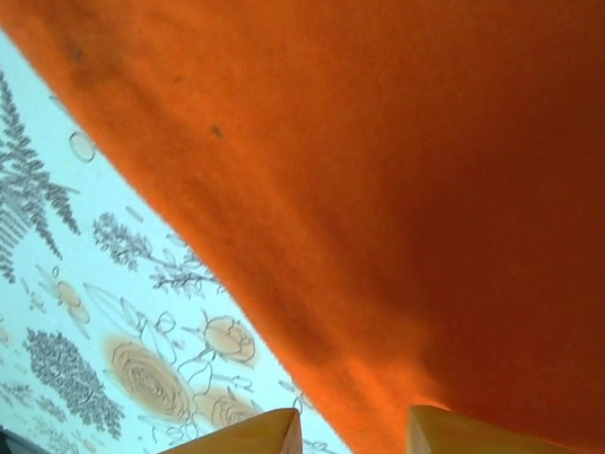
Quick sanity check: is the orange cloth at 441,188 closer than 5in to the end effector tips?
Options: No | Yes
Yes
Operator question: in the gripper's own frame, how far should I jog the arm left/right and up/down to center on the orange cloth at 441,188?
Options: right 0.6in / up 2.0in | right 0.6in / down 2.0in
right 0.6in / up 2.0in
